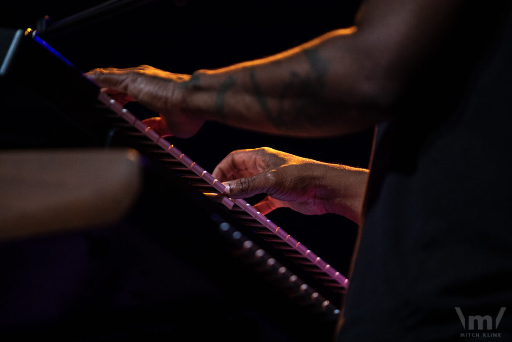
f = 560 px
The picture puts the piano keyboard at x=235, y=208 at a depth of 83.2 centimeters.
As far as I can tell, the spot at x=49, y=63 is 64.4 centimeters from the camera.
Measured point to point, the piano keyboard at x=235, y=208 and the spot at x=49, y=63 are 33.4 centimeters apart.
